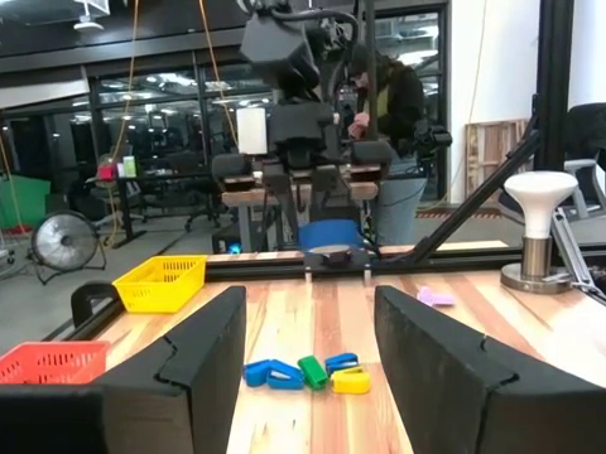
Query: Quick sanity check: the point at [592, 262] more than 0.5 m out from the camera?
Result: yep
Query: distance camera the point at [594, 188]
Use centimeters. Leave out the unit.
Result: 262.8
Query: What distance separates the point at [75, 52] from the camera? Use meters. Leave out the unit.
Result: 4.500
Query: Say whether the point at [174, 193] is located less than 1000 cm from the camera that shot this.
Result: yep
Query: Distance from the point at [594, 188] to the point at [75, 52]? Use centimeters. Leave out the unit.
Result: 510.3
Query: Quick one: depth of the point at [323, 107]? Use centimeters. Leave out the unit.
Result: 38.9
